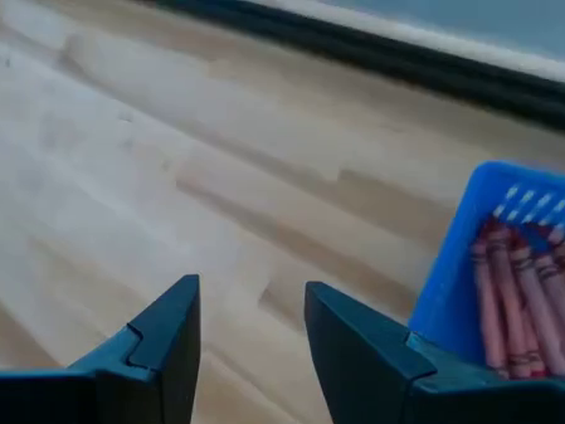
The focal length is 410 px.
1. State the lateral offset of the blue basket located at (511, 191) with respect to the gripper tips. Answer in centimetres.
Right 13.6 centimetres
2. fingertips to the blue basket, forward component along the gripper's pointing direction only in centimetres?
10.5 centimetres
